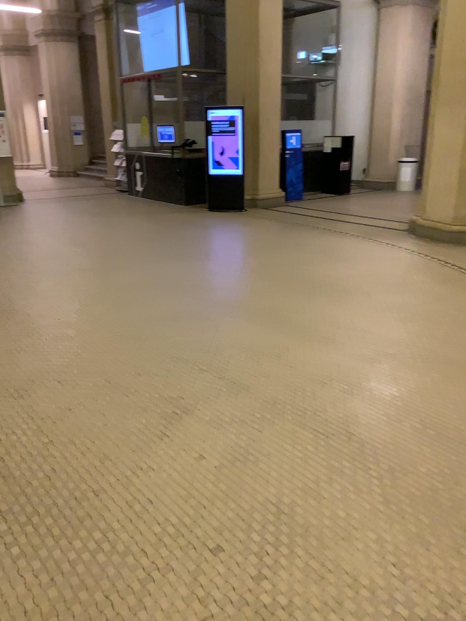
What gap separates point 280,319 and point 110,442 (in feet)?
6.53

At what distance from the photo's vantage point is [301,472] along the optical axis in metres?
2.42

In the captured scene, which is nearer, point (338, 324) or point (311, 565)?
point (311, 565)

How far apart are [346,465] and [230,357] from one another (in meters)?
1.33

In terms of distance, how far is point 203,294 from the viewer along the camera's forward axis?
4882 mm

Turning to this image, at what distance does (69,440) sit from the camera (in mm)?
2678

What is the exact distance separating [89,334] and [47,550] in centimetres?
221

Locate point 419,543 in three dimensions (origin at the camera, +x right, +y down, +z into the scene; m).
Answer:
(0.70, 0.88, 2.01)

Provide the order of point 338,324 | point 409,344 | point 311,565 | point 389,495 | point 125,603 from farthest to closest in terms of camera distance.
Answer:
point 338,324
point 409,344
point 389,495
point 311,565
point 125,603

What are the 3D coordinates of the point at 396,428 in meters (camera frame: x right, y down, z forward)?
(0.85, 0.61, 2.77)

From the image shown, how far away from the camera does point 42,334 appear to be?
13.3ft

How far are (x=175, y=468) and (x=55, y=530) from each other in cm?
59

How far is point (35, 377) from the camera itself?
3361mm

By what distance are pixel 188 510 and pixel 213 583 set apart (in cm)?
39

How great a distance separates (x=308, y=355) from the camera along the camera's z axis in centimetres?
365

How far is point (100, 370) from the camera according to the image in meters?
3.46

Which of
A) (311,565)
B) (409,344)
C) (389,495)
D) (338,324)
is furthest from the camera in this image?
(338,324)

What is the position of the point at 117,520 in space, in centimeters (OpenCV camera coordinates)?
(-46, 84, 213)

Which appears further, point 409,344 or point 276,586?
point 409,344

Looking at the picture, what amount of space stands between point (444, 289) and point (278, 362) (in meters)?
2.24

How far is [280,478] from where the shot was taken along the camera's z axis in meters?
2.38

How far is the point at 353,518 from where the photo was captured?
7.01 feet
